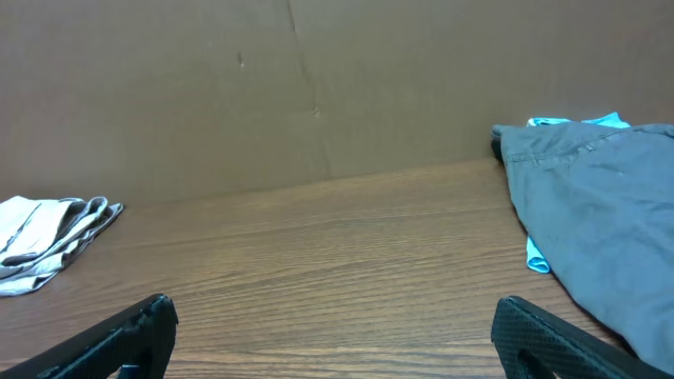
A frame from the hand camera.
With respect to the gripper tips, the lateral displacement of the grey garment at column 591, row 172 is 30.2 cm to the right.
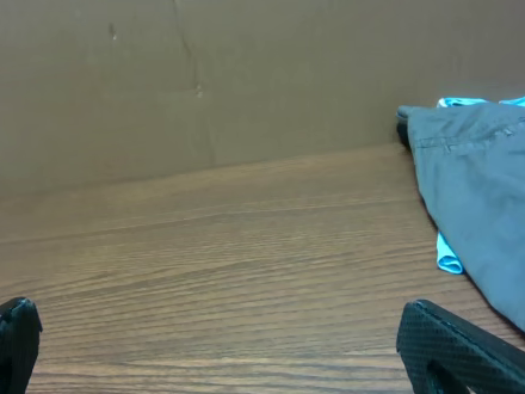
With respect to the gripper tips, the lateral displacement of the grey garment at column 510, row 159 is 30.2 cm to the right.
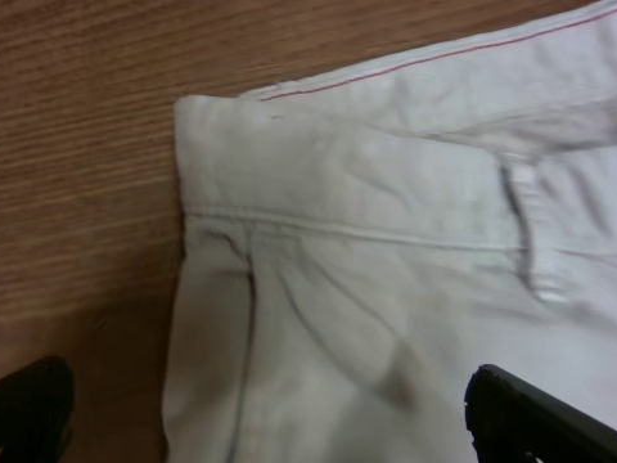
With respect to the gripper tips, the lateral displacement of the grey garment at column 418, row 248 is 5.6 cm to the right.
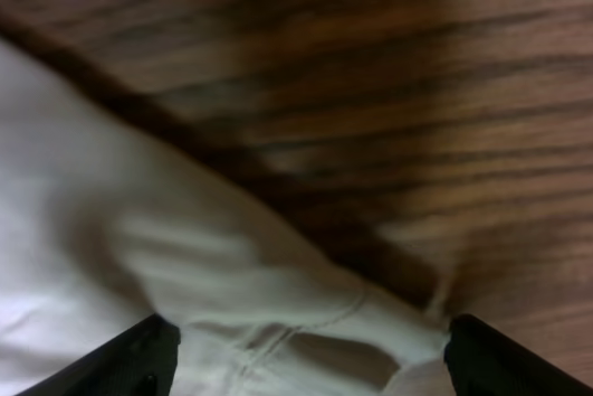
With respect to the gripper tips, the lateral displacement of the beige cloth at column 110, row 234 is 4.5 cm to the left.
